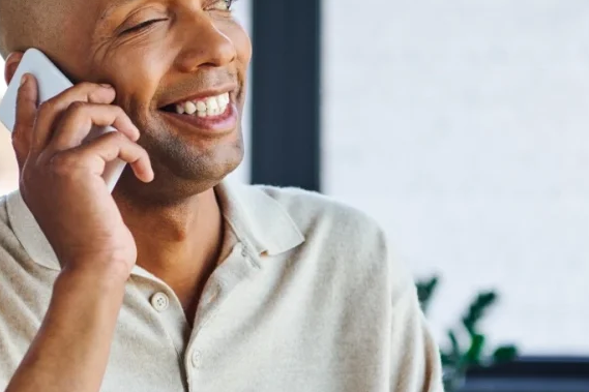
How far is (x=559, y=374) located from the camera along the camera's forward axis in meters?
3.00

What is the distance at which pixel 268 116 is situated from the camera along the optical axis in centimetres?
298

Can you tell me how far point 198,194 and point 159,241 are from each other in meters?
0.07

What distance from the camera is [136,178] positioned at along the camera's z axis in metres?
1.27

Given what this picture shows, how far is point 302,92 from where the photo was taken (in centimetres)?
298

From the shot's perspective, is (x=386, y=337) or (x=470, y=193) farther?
(x=470, y=193)

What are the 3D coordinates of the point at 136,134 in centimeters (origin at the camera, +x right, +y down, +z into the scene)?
(-16, -6, 115)

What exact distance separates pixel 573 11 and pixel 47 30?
2167 mm

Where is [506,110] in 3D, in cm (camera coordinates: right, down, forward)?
(58, -24, 311)

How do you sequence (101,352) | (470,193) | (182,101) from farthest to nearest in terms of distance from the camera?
(470,193) > (182,101) > (101,352)

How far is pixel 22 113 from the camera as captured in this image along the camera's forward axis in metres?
1.16

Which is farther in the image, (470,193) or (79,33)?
(470,193)

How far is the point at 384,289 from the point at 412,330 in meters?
0.06

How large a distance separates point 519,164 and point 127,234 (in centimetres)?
216

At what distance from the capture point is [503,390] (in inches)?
114

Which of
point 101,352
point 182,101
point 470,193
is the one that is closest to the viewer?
point 101,352

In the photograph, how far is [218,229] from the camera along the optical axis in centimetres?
135

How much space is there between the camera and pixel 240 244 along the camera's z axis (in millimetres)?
1330

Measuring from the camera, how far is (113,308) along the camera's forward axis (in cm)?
106

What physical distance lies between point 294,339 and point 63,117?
1.28ft

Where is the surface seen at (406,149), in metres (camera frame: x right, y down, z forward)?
(0.31, -0.13, 3.14)

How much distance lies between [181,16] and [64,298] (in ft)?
1.17

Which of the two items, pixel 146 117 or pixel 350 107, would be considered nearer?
pixel 146 117
